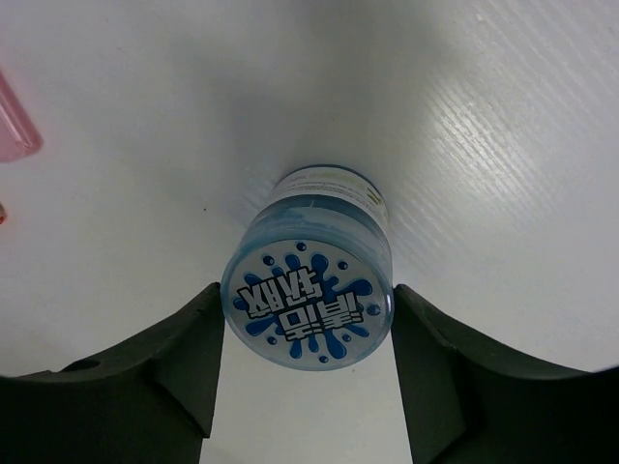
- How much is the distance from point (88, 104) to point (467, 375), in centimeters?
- I get 20.3 centimeters.
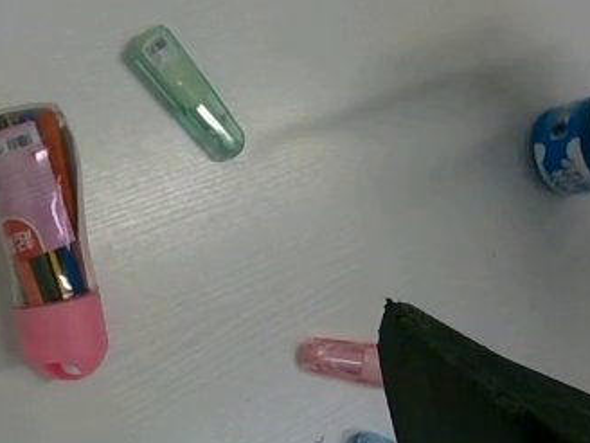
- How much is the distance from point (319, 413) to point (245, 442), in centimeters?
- I get 5.0 centimeters.
